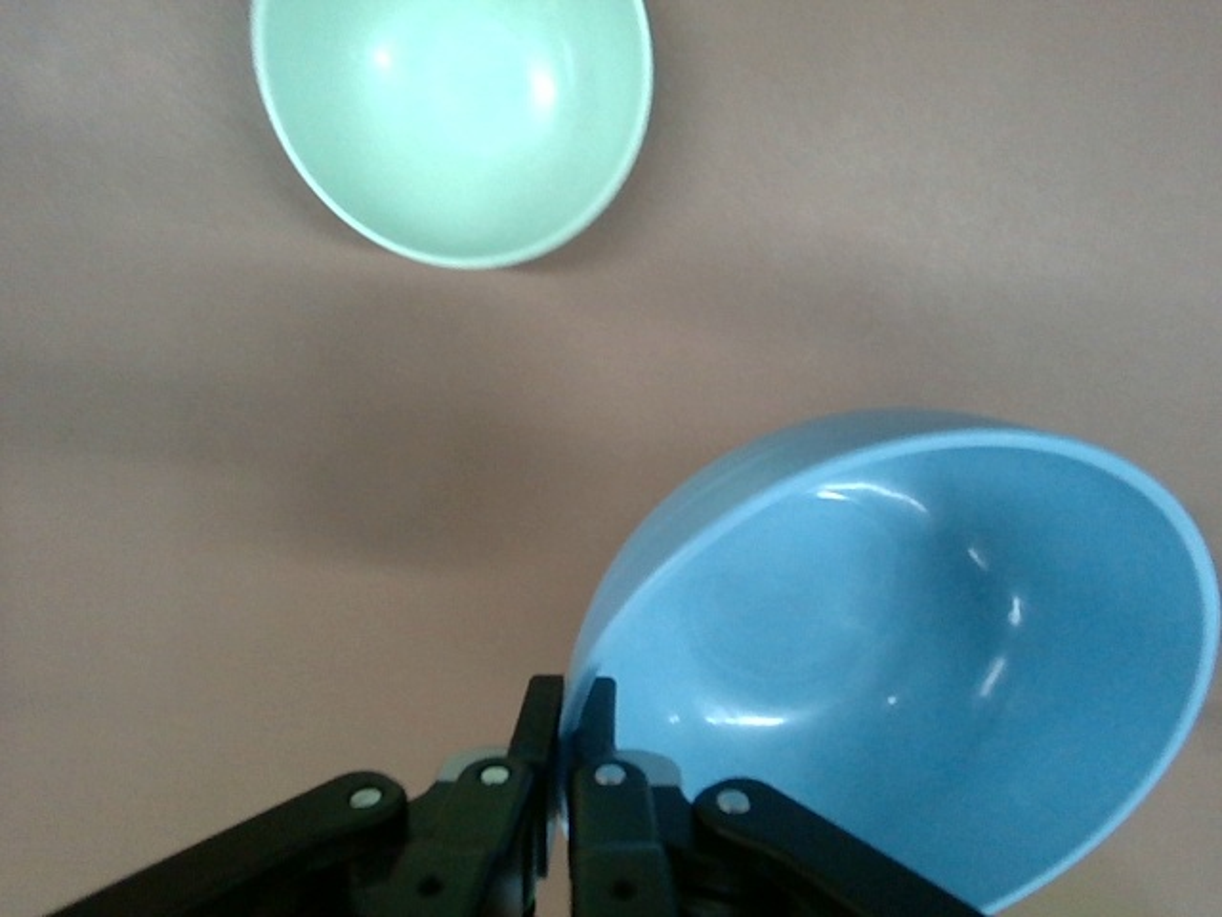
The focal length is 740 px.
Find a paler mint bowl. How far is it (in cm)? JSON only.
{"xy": [455, 113], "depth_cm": 30.0}
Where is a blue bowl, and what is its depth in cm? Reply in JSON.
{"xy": [917, 652], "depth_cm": 19.9}
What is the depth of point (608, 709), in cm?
14.4
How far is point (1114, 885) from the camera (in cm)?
50.3
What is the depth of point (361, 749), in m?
0.414
